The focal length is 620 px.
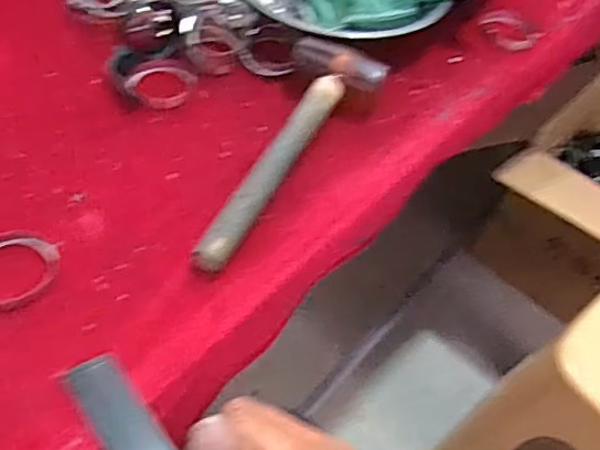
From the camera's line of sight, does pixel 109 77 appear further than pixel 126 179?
Yes

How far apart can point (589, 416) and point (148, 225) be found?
674mm

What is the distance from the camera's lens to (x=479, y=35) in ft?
2.66

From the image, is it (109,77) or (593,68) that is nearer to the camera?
(109,77)

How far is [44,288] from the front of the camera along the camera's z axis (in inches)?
20.24

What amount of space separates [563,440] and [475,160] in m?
0.68

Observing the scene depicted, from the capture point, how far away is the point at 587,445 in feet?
2.96

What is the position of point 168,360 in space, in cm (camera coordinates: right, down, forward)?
(-10.4, 10.7, 49.0)

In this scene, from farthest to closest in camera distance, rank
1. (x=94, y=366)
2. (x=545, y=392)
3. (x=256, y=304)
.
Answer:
1. (x=545, y=392)
2. (x=256, y=304)
3. (x=94, y=366)

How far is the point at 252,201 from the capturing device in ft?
1.85

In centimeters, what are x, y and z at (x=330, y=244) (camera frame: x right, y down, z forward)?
(2.9, 1.9, 60.1)

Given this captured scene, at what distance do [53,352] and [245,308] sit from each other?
158 mm

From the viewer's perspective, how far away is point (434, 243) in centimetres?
148.5

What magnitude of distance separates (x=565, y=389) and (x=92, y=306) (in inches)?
26.67

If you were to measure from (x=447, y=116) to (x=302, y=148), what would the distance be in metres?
0.21

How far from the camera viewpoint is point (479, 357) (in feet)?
4.56

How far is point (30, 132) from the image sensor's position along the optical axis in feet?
2.08

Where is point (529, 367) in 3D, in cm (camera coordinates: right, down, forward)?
(33.5, 20.8, 92.5)

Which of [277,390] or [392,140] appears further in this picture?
[277,390]

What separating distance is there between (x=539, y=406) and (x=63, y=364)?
721mm

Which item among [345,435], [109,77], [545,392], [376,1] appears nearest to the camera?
[109,77]

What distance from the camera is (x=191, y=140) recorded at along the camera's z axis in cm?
65.2

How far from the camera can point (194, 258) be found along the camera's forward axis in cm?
52.8
